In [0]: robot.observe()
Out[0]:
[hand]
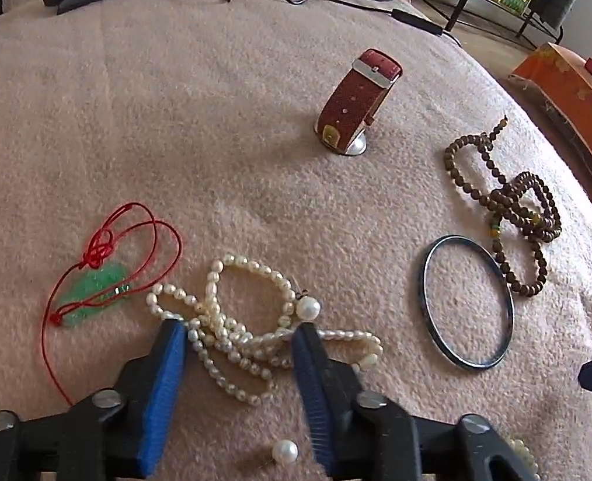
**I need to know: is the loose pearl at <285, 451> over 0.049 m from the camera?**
Yes.

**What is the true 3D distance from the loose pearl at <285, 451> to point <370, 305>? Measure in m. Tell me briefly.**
Just about 0.067 m.

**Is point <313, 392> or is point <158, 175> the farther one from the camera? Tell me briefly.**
Point <158, 175>, it's more distant.

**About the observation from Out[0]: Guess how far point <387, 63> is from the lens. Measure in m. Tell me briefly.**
Depth: 0.155 m.

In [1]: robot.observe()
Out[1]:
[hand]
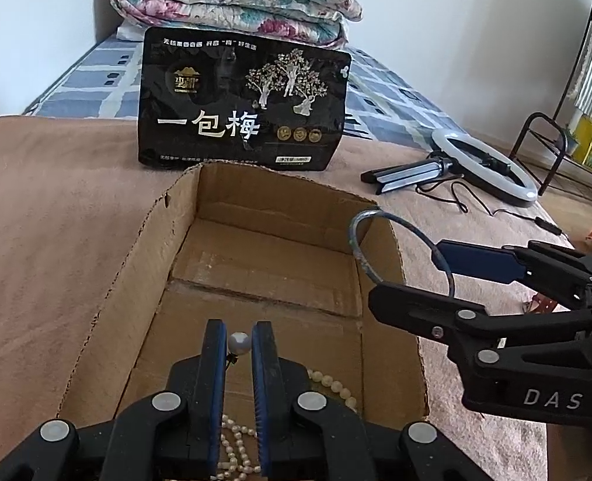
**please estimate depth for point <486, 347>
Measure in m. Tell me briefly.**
Estimated at 0.105 m.

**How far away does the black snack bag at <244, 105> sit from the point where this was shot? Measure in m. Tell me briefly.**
Roughly 0.363 m from the viewpoint.

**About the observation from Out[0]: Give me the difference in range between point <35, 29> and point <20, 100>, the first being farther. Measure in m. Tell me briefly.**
Point <35, 29> is farther by 0.038 m.

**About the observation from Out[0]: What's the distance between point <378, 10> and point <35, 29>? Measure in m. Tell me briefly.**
Roughly 0.348 m.

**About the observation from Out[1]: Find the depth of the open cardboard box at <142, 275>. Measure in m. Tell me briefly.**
Somewhere near 0.210 m.

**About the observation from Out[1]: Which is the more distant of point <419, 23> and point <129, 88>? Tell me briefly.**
That would be point <419, 23>.

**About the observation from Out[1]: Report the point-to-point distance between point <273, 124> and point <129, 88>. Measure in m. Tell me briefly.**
Roughly 0.361 m in a straight line.

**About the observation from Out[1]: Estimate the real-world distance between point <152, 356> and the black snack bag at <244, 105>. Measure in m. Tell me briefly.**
Around 0.270 m.

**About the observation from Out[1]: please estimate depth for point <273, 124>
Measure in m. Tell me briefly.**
Its depth is about 0.384 m.

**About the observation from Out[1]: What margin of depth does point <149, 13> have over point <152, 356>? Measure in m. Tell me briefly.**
About 0.565 m.

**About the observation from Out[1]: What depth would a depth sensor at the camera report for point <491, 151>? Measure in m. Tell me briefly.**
That's 0.710 m.

